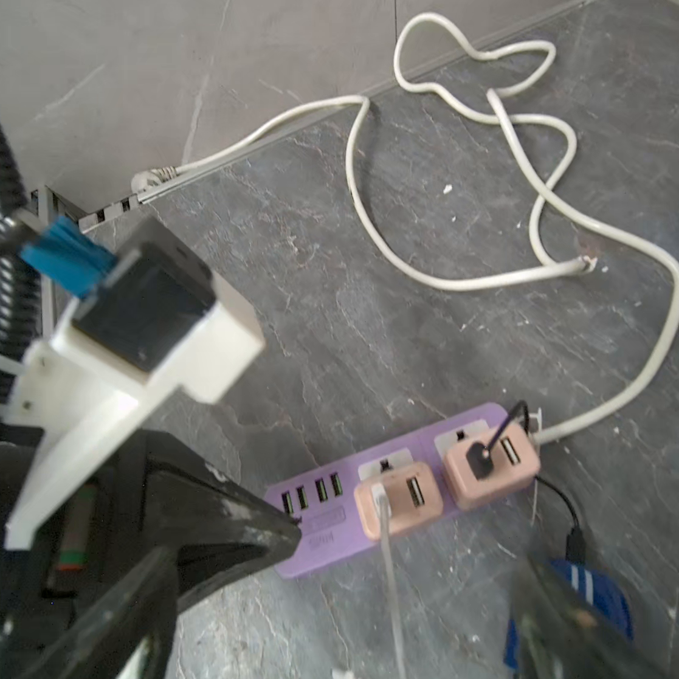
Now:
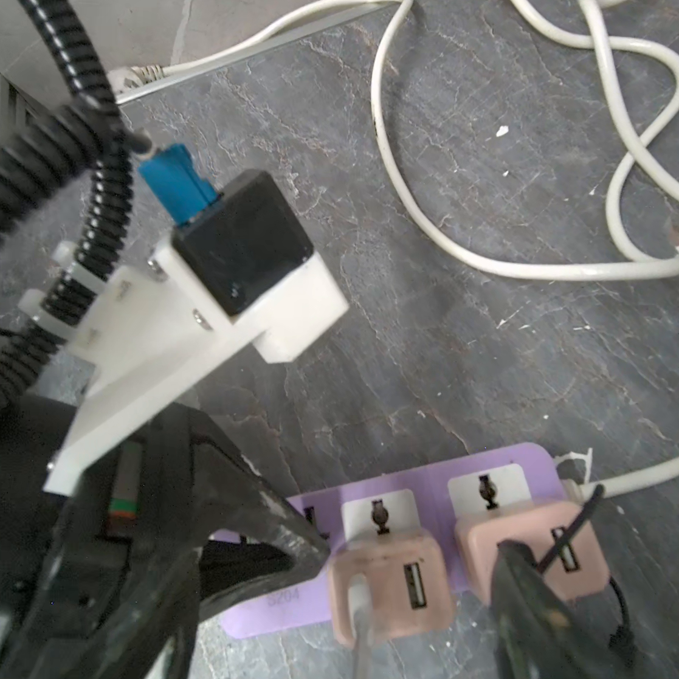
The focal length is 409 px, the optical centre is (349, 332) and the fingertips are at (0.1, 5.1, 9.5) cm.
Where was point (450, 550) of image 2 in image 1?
[441, 483]
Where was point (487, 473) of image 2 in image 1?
[461, 429]
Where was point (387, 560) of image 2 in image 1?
[395, 478]
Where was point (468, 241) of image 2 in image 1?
[432, 270]
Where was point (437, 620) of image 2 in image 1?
[434, 511]
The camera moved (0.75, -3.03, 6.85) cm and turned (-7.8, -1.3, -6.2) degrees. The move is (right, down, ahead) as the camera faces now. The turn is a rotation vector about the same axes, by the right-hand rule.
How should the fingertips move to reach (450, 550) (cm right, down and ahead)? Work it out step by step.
Match in image 1: (441, 483)
Lens distortion: small
Corrected for the turn = (441, 483) rotated by (7.8, 1.3, 6.2) degrees = (433, 432)
Shift in y = 432 - 550 = -118 px
Pixels from centre = 432 - 332 = 100 px
Depth = (focal length * move down - pixels from centre * move ahead) / shift = (409 * (-3.03) - 100 * 6.85) / (-118) = (-1239.27 - 685) / (-118) = -1924.27 / (-118) = 16.3 cm
Right of the camera: about 4.0 cm
Down from the camera: about 8.1 cm
Offset = (right, down, depth) - fingertips = (4.0, 8.1, 16.3) - (0.1, 5.1, 9.5) = (3.9, 3.0, 6.8) cm
Between the fingers? no
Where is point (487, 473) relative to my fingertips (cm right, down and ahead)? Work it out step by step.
Match in image 1: (461, 429)
Lens distortion: small
Corrected for the turn = (461, 429) rotated by (7.8, 1.3, 6.2) degrees = (460, 384)
Shift in y = 384 - 473 = -89 px
Pixels from centre = 384 - 332 = 52 px
Depth = (focal length * move down - pixels from centre * move ahead) / shift = (409 * (-3.03) - 52 * 6.85) / (-89) = (-1239.27 - 356.2) / (-89) = -1595.47 / (-89) = 17.9 cm
Right of the camera: about 6.1 cm
Down from the camera: about 5.8 cm
Offset = (right, down, depth) - fingertips = (6.1, 5.8, 17.9) - (0.1, 5.1, 9.5) = (6.0, 0.7, 8.4) cm
Between the fingers? no
